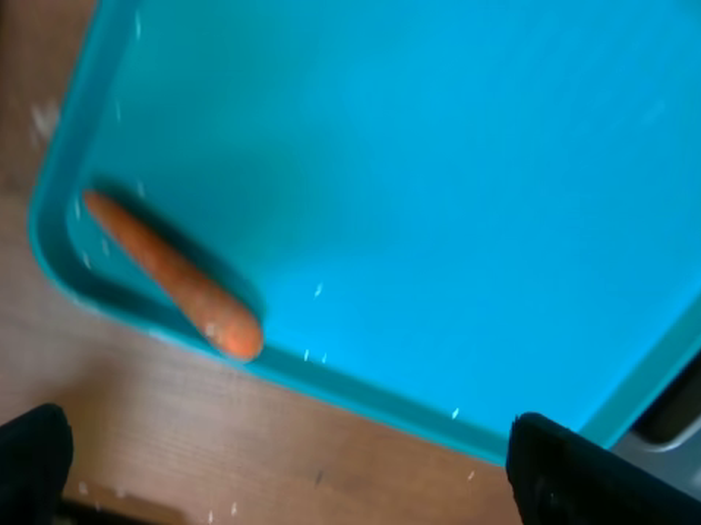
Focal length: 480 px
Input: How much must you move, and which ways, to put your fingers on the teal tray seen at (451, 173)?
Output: right by 90 mm, up by 0 mm, forward by 192 mm
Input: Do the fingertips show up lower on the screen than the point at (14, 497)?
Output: no
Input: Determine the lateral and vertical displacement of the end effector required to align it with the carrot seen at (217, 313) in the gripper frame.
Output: left by 40 mm, down by 66 mm
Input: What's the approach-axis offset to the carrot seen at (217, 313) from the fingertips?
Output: 149 mm
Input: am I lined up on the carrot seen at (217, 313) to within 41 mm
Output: no
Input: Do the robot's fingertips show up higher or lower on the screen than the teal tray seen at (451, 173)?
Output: lower
